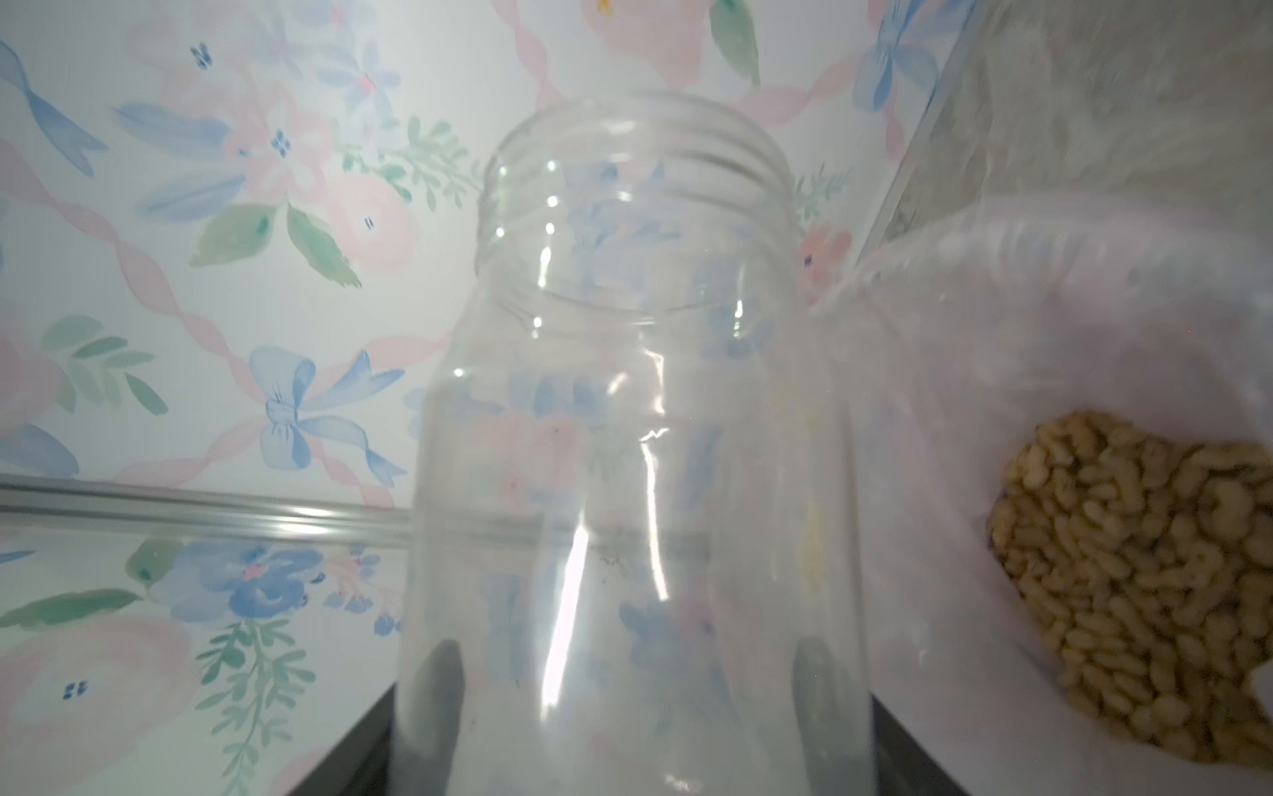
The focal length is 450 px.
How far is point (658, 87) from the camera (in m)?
0.47
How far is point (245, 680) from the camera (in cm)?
38.9
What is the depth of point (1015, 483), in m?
0.35
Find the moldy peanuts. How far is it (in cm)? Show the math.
Position in the image: (1136, 587)
Edge pixels: (1130, 422), (1130, 738)
Size in the image = 738 − 422 = 316 px
Real size ≈ 20.6 cm
Depth = focal length × real size / size in the image = 450 × 20.6 / 316 = 29.3 cm
